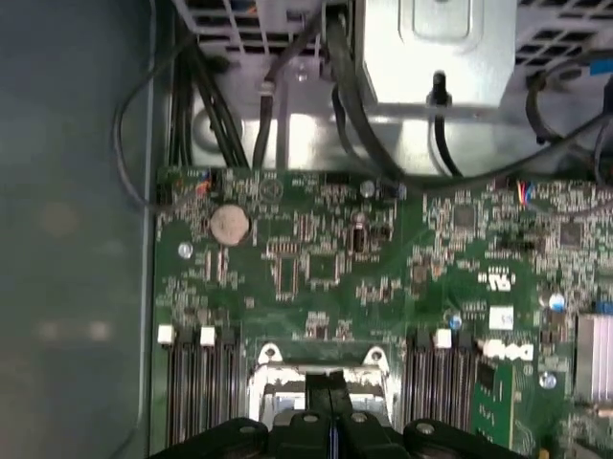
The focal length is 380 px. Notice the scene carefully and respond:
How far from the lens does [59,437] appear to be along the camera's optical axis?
0.128 meters

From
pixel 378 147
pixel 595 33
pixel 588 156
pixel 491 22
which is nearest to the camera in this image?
pixel 491 22

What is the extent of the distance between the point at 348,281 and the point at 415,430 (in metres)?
0.102

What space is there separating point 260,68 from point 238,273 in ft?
0.380

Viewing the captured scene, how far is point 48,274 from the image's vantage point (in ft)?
0.389

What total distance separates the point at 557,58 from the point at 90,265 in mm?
243

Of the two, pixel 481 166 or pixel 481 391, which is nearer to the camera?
pixel 481 391

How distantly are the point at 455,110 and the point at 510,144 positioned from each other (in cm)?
11.3

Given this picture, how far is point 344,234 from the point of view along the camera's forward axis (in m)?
0.200

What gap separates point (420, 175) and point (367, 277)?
61 millimetres

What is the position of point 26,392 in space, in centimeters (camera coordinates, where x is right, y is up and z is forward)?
(-8.2, -4.7, 11.1)

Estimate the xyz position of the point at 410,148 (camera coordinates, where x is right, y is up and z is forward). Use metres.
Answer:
(0.060, 0.048, 0.213)

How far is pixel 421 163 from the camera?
0.213 m

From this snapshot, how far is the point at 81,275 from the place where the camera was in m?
0.138

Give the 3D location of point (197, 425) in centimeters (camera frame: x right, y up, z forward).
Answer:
(-5.6, -10.0, 19.7)

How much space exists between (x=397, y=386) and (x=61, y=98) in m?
0.195

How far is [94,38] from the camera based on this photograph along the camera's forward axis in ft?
0.462

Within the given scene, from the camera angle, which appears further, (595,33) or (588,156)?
(588,156)

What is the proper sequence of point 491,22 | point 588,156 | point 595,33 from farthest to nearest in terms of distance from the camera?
point 588,156, point 595,33, point 491,22

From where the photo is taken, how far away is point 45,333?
0.388 ft

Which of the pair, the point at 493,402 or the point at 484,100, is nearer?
the point at 484,100

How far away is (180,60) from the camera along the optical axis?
211 millimetres

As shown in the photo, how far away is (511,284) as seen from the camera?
0.201 m
